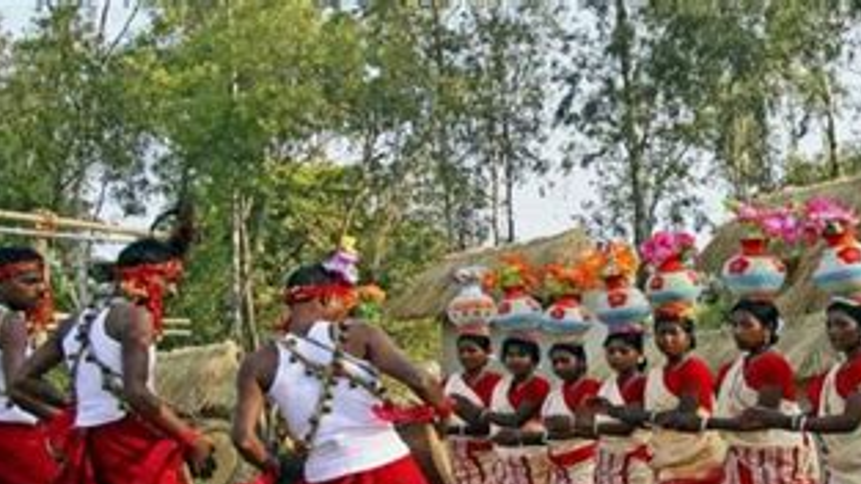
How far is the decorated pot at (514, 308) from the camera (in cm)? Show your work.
Endpoints: (493, 316), (542, 316)
Real size ~ 29.0 cm
Size in pixels = 542 - 493 = 49 px
Focal length ~ 1990 px
Depth = focal length * real size / size in pixels = 1990 * 29.0 / 49 = 1177.8 cm
